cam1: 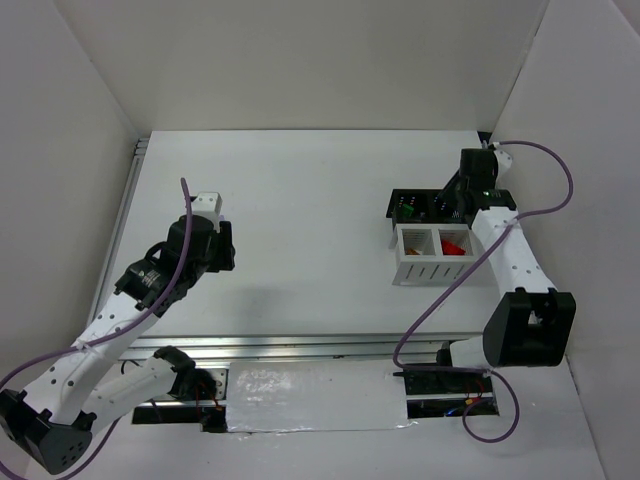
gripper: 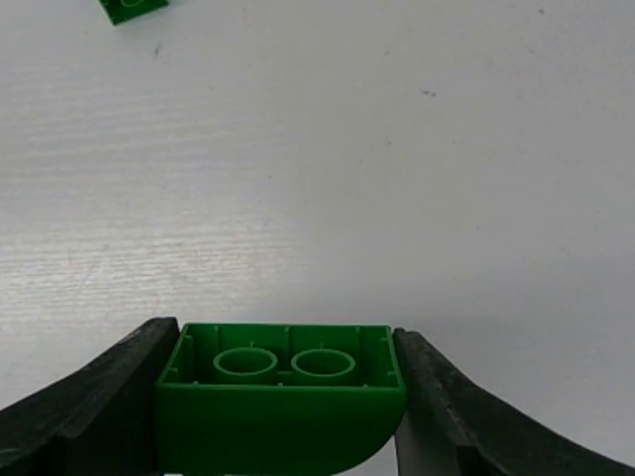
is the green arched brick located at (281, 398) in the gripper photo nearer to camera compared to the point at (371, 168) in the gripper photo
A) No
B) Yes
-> B
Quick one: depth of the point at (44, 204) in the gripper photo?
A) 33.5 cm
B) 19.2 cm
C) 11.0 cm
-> A
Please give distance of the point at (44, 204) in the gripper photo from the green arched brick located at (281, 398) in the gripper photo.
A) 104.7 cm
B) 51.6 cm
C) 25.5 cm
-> C
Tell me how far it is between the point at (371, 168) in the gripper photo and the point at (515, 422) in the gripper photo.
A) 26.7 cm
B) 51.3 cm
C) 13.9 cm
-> A
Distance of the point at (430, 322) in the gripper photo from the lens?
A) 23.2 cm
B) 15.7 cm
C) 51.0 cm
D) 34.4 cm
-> D
